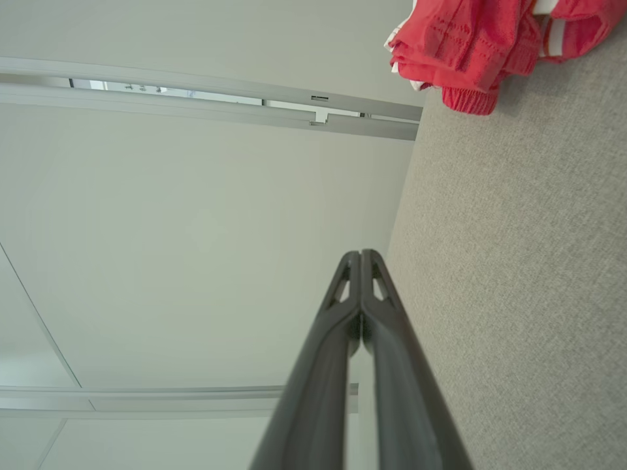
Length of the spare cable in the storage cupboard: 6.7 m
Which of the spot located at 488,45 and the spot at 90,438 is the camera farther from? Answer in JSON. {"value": "spot at 90,438"}
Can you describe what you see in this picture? A grey two-fingered gripper points over a speckled beige-grey surface with crumpled red and white fabric at the top right, beside pale panels with light-coloured frames.
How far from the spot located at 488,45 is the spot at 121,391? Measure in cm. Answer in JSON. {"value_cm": 142.6}
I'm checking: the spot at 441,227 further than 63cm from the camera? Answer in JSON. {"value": false}
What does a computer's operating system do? It manages the computer's hardware and lets other programs run on it.
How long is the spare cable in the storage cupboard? 6.7 m
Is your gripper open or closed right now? Closed
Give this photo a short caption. Gripper near red and white fabric
